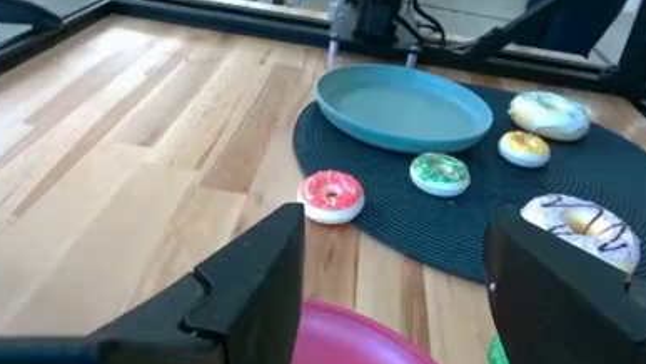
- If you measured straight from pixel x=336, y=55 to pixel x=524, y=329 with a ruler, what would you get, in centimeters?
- 66.9 centimeters.
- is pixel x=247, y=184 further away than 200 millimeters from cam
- Yes.
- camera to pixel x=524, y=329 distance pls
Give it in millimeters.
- 86 millimeters.
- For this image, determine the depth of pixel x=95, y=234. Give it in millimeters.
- 366 millimeters.
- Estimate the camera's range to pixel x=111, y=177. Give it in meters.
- 0.421 meters.
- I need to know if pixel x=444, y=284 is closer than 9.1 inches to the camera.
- No.
